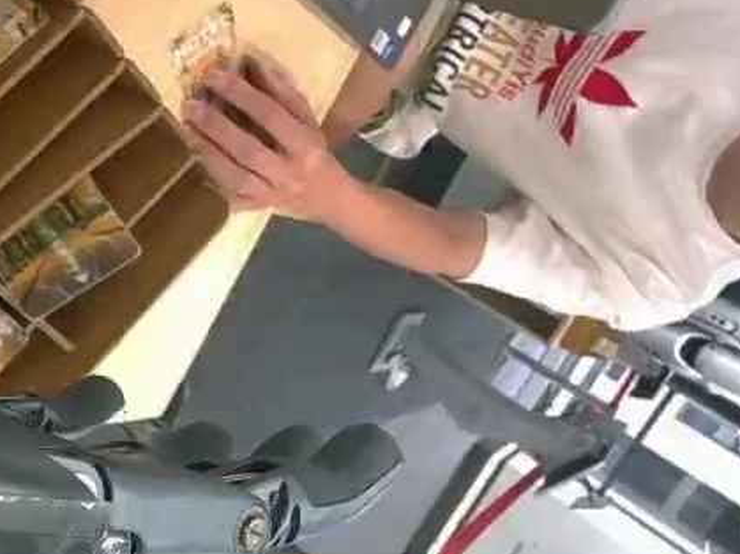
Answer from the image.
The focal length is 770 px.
Q: I'd like the distance from the camera to point x=265, y=339.
a: 1.06 m b: 2.64 m c: 0.67 m d: 1.67 m
A: b: 2.64 m
Q: Depth-wise, how much farther is point x=313, y=244 than point x=11, y=29?
a: 3.70 m b: 2.33 m c: 9.32 m d: 5.87 m
A: b: 2.33 m
Q: Of point x=555, y=60 and point x=308, y=334, which one is farther from the camera?
a: point x=308, y=334 b: point x=555, y=60
A: a: point x=308, y=334
Q: Find the real distance, not the image one, between point x=308, y=334 and point x=281, y=25.
a: 1.36 m b: 0.77 m c: 0.43 m d: 2.42 m
A: d: 2.42 m
Q: What depth would a depth sensor at the camera report for point x=281, y=25?
a: 0.16 m b: 0.53 m c: 0.29 m d: 0.97 m
A: b: 0.53 m
Q: From where this photo was taken, how far away is point x=322, y=191?
a: 0.58 m b: 1.07 m c: 3.69 m d: 1.99 m
A: a: 0.58 m
Q: How far is point x=265, y=339 from point x=322, y=191?
a: 2.11 m b: 0.80 m c: 0.49 m d: 1.30 m
A: a: 2.11 m
